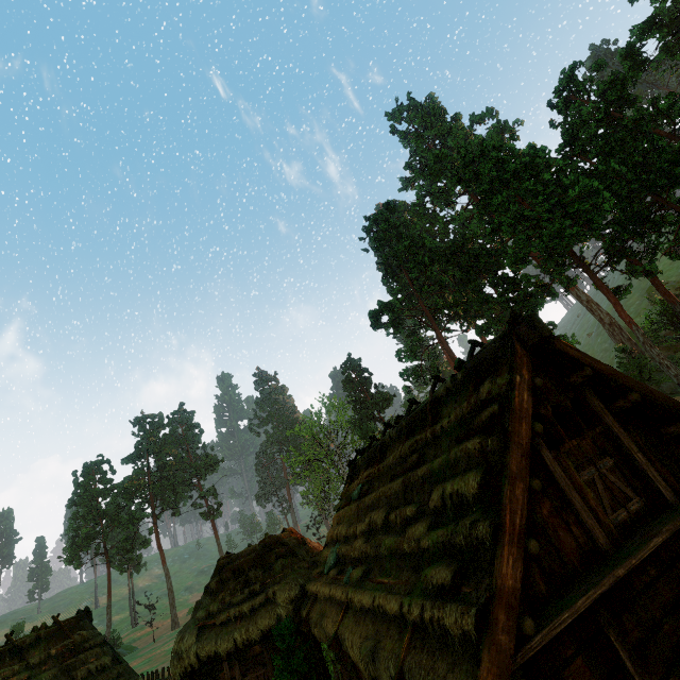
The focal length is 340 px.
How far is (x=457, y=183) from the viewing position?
34844 mm

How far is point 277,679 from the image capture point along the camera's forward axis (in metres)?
11.1

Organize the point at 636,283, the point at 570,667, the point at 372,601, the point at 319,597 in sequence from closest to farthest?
1. the point at 570,667
2. the point at 372,601
3. the point at 319,597
4. the point at 636,283

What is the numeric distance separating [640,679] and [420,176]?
51.8 metres

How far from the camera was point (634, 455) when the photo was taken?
661 centimetres

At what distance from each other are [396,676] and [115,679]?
18.8 metres

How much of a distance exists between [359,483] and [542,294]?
89.6 ft

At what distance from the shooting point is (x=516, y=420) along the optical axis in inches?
228

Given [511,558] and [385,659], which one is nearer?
[511,558]

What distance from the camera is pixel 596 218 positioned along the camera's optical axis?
26344mm

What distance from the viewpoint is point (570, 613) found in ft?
14.4

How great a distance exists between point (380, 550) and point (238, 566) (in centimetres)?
1131

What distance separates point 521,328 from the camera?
22.9ft

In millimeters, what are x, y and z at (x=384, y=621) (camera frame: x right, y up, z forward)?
(873, -5566, 6734)

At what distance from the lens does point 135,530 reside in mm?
54656

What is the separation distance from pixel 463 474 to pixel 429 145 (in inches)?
2581

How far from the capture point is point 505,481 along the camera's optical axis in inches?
206

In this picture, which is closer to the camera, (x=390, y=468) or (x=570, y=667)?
(x=570, y=667)

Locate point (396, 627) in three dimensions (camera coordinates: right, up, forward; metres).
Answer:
(1.03, -5.22, 6.17)

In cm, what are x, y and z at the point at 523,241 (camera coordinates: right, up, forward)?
(1649, 884, 3059)

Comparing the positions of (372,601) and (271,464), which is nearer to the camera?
(372,601)

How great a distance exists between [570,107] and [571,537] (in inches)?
1675

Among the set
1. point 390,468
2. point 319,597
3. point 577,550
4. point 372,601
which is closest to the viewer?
point 577,550
